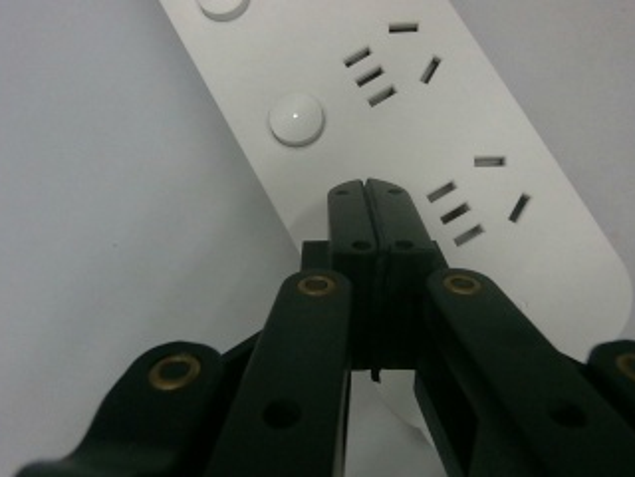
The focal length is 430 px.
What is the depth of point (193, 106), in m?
0.15
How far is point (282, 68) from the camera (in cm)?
11.6
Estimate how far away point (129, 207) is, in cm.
14.7
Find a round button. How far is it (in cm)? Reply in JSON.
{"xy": [296, 118], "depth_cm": 11.3}
